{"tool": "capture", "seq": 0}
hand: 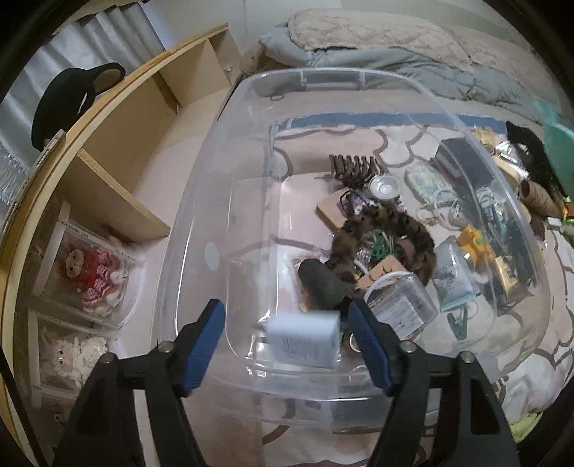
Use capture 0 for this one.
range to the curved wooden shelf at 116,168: 0.476 meters.
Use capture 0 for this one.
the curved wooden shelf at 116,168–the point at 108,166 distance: 0.031 meters.
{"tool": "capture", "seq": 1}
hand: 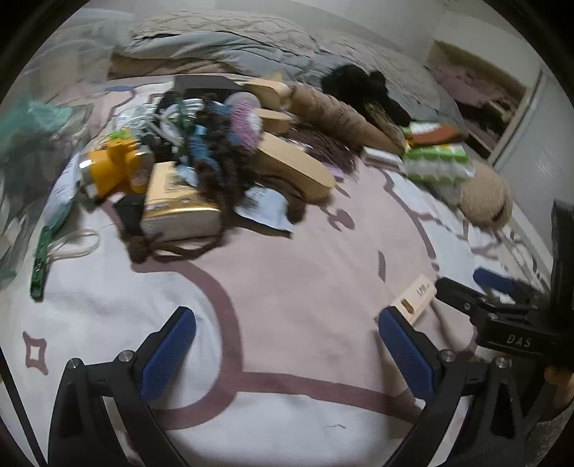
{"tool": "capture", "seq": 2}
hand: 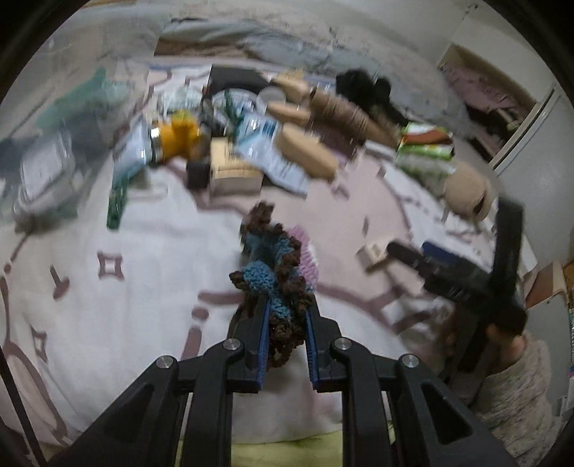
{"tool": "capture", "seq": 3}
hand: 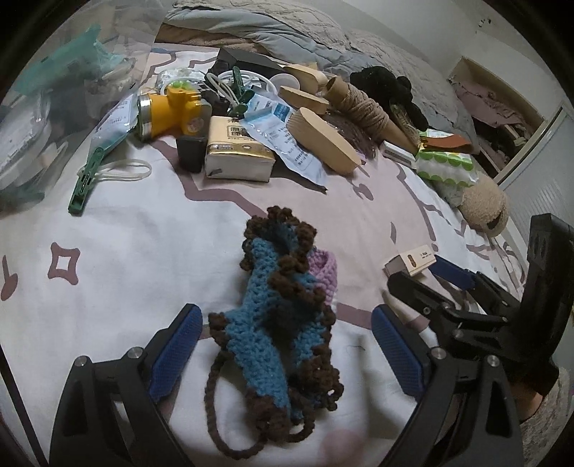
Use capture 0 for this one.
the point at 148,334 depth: 0.309 meters.
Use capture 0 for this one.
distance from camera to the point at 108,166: 0.445 meters.
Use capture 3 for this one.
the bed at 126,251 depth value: 0.104 meters.
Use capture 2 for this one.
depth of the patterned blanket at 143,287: 0.141 meters.
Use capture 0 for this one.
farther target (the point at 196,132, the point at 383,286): The point at 196,132.
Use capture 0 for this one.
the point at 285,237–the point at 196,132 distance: 0.493 meters.
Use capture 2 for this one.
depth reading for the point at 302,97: 0.313 meters.
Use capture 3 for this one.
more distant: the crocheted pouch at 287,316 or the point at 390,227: The point at 390,227.
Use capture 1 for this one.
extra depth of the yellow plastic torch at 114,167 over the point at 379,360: 0.032 meters.
